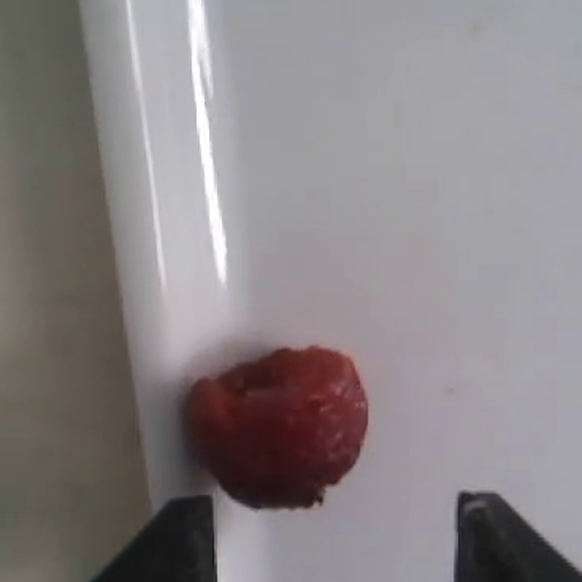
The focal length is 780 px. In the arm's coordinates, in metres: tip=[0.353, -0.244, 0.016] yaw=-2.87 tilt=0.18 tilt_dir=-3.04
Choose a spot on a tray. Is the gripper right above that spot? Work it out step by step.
Tray: at (536, 238)
Spot straight below the gripper: (326, 513)
Gap right in the picture ≈ 0.041 m
Gap up in the picture ≈ 0.040 m
Picture right, in the arm's axes = (cos(yaw), sin(yaw)) = (cos(-2.87), sin(-2.87)) = (-0.963, -0.268)
Picture up, in the arm's axes = (-sin(yaw), cos(yaw)) = (0.268, -0.963)
Move = gap right · picture right + gap up · picture up = 0.041 · (-0.963, -0.268) + 0.040 · (0.268, -0.963) = (-0.029, -0.050) m
New position = tip + move = (0.353, -0.244) + (-0.029, -0.050) = (0.324, -0.294) m
Distance to move = √((-0.029)² + (-0.050)²) = 0.058 m
Lined up (within 0.02 m)? 0.058 ≥ 0.02, so no
